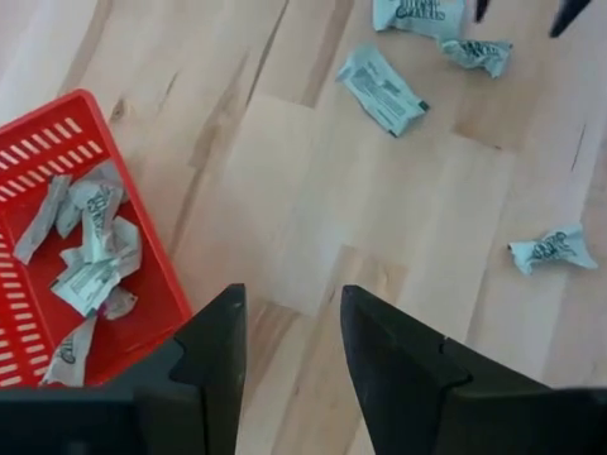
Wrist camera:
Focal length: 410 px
How far is the fingertip position from the green-and-white packet at 368,76? No need to be exact. Write numbers in words.
eight inches
